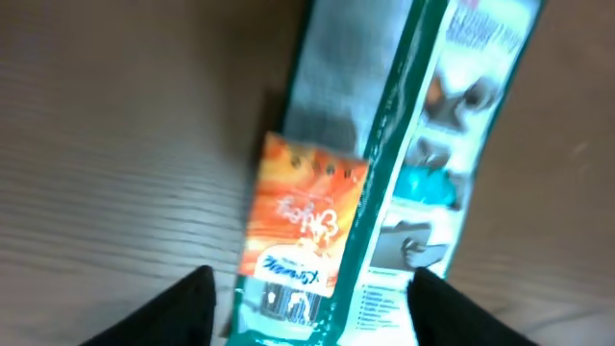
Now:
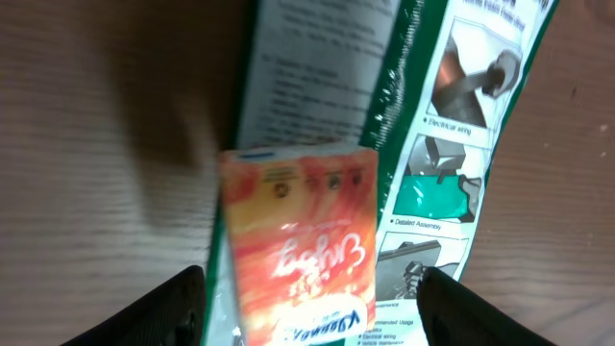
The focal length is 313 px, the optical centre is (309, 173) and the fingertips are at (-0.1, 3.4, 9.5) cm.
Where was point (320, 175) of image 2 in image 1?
[323, 162]
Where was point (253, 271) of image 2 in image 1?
[261, 207]
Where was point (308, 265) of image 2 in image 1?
[296, 219]
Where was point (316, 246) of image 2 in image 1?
[304, 207]
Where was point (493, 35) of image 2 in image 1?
[471, 69]
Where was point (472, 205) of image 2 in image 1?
[458, 196]
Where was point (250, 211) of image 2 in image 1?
[273, 168]
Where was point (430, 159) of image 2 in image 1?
[421, 154]
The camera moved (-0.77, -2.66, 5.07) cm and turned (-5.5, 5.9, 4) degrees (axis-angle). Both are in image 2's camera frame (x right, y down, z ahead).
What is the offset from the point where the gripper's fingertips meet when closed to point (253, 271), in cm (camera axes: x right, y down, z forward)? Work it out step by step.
Match in image 1: (261, 207)
Lens distortion: small
Without the rotation = (261, 207) rotated by (5.5, -5.9, -4) degrees = (229, 182)
Shift in y = 182 - 271 = -89 px
Pixels from centre = 182 - 173 = 9 px
Depth = (focal length × move down - pixels from centre × move ahead) / shift = (313 × (-2.66) - 9 × 5.07) / (-89) = (-832.58 - 45.63) / (-89) = -878.21 / (-89) = 9.9 cm
Right of the camera = (x - centre x) × depth / focal length = (253 - 309) × 9.9 / 313 = -1.8 cm
Down from the camera = (y - centre y) × depth / focal length = (271 - 173) × 9.9 / 313 = 3.1 cm
From the fingertips = (right, down, depth) - fingertips = (-1.8, 3.1, 9.9) - (-0.1, 3.4, 9.5) = (-1.7, -0.3, 0.4) cm
If I closed now, would that point be between the fingertips? yes
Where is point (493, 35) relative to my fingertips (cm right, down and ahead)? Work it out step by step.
Match in image 1: (471, 69)
Lens distortion: small
Without the rotation = (471, 69) rotated by (5.5, -5.9, -4) degrees = (429, 30)
Shift in x = 429 - 493 = -64 px
Pixels from centre = 429 - 309 = 120 px
Depth = (focal length × move right - pixels from centre × move ahead) / shift = (313 × (-0.77) - 120 × 5.07) / (-64) = (-241.01 - 608.4) / (-64) = -849.41 / (-64) = 13.3 cm
Right of the camera ≈ 7.9 cm
Down from the camera ≈ -6.0 cm
From the fingertips = (right, down, depth) - fingertips = (7.9, -6.0, 13.3) - (-0.1, 3.4, 9.5) = (8.0, -9.4, 3.8) cm
If I closed now, would that point be between the fingertips? no
